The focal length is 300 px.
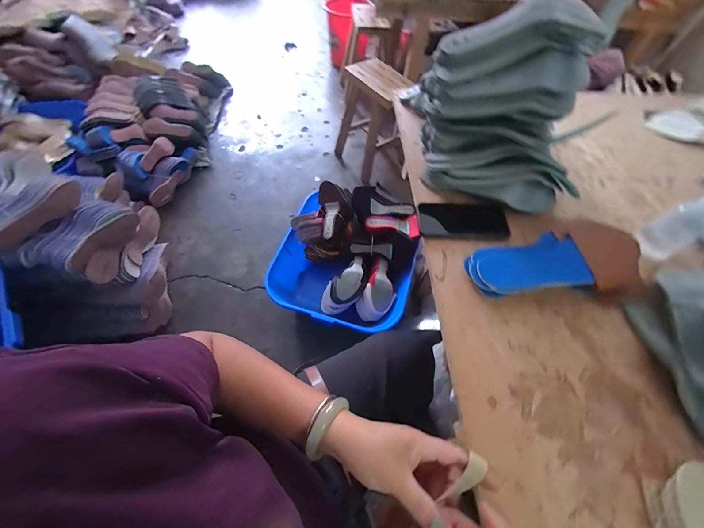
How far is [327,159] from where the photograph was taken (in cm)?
171.5

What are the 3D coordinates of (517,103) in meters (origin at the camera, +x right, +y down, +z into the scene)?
(0.282, -0.275, 0.506)

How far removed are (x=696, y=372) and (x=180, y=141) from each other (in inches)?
75.14

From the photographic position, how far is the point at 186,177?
1509 mm

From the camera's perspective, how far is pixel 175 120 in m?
1.53

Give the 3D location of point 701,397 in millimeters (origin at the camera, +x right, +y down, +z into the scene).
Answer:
(444, 170, 377)

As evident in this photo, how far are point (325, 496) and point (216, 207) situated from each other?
1.39 metres

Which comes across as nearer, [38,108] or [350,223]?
[350,223]

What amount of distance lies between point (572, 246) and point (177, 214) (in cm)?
151.1

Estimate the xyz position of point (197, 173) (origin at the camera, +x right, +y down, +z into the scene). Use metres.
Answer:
(-0.801, -0.470, 1.539)

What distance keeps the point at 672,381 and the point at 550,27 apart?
1.769ft

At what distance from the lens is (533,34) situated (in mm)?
459

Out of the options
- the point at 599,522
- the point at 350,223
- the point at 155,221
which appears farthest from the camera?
the point at 350,223

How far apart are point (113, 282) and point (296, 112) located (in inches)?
60.19

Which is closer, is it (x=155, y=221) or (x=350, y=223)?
(x=155, y=221)

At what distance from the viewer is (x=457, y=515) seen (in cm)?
28.5

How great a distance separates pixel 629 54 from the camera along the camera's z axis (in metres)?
1.48

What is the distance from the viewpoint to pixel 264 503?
21.4 cm

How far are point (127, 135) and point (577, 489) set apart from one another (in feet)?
6.58

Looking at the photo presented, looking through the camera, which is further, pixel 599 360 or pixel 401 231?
pixel 401 231

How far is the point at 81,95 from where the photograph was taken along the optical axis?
1727 millimetres

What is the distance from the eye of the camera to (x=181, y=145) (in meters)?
1.53

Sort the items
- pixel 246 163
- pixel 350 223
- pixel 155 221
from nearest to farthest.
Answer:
1. pixel 155 221
2. pixel 350 223
3. pixel 246 163
